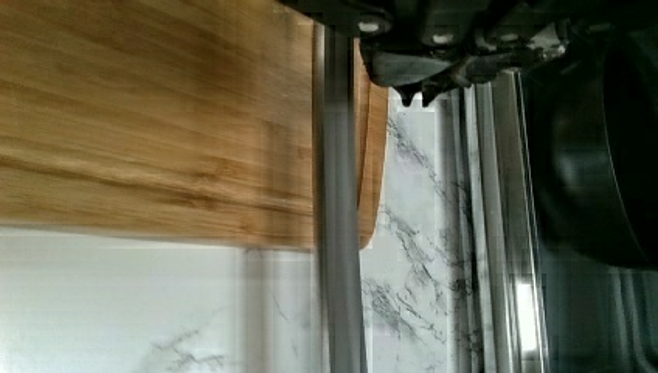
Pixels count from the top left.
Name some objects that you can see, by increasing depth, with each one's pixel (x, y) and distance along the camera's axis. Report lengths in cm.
- wooden cutting board: [185, 120], 18.2 cm
- black pan: [593, 118], 30.3 cm
- black stove: [601, 306], 42.1 cm

